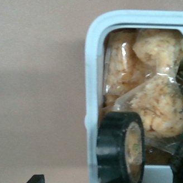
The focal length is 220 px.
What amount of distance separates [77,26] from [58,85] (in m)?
0.075

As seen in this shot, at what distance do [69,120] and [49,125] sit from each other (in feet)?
0.092

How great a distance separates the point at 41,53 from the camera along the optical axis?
27.5 centimetres

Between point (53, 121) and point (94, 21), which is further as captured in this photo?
point (53, 121)

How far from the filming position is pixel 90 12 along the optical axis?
0.257m

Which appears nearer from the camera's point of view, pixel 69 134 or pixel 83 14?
pixel 83 14

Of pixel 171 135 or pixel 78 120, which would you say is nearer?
pixel 171 135

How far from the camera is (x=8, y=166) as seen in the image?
312 millimetres

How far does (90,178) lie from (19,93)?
0.168m

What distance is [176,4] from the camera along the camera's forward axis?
24.0 cm

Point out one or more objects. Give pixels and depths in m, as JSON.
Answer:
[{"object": "dark tape roll", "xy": [120, 153], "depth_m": 0.139}]

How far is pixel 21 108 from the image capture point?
0.292 metres

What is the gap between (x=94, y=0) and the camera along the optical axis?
10.00 inches

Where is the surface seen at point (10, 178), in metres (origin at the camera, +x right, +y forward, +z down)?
(-0.114, 0.315, 0.124)

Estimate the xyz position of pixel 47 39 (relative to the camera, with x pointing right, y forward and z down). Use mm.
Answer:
(-51, 270, -61)

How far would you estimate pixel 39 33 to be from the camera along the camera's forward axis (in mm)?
271

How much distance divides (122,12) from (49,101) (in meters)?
0.177

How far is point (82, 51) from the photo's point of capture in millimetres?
266
